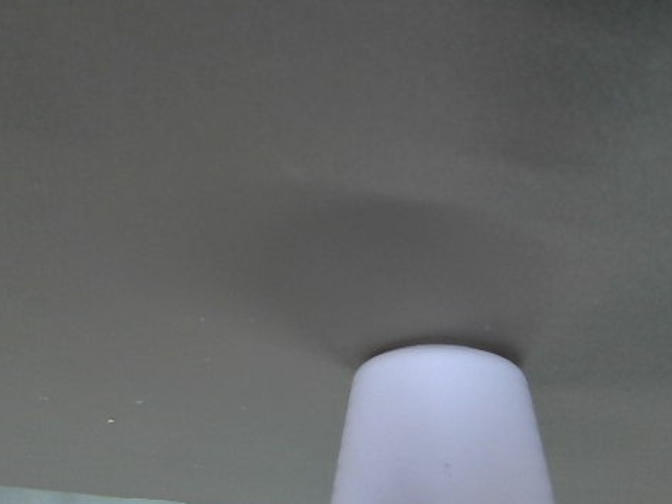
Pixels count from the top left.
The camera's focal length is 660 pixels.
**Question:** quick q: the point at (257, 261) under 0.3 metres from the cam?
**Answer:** Yes

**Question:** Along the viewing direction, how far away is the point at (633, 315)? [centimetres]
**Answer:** 17.8 centimetres

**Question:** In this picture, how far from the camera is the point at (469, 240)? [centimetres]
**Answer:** 14.9 centimetres

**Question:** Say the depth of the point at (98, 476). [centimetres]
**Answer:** 43.1 centimetres

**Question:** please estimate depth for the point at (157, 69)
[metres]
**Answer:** 0.107 metres

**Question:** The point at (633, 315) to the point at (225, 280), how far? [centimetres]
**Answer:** 11.0 centimetres

